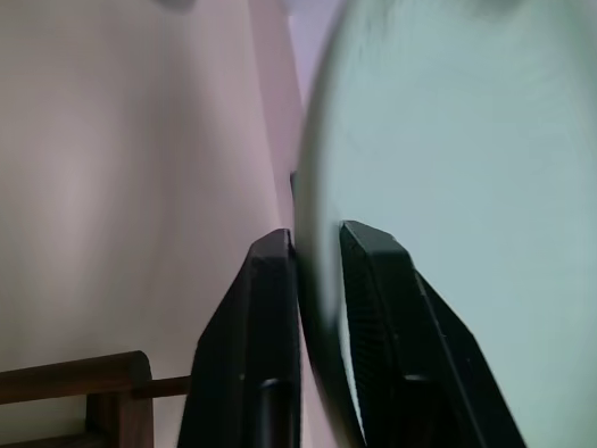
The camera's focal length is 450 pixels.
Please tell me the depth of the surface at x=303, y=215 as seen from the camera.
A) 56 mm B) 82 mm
B
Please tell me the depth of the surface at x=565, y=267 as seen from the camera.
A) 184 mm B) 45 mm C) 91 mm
A
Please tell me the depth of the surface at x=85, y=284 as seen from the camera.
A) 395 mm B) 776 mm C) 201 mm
C
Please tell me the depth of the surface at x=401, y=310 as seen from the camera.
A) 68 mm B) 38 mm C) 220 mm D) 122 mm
A
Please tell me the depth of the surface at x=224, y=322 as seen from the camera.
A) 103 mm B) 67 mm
B
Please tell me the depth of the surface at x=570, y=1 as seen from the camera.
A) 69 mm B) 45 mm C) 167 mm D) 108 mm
C
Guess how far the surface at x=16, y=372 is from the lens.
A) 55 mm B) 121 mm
B
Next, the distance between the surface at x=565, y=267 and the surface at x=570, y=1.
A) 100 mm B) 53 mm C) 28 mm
A
